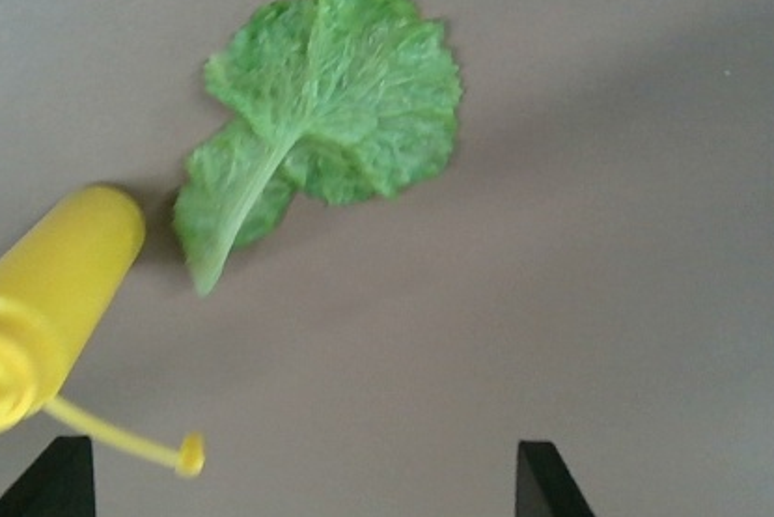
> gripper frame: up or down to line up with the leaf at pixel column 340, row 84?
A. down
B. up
B
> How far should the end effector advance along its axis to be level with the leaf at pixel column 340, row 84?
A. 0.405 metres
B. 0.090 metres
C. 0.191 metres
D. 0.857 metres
C
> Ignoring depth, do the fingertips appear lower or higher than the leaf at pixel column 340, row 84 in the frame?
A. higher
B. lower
B
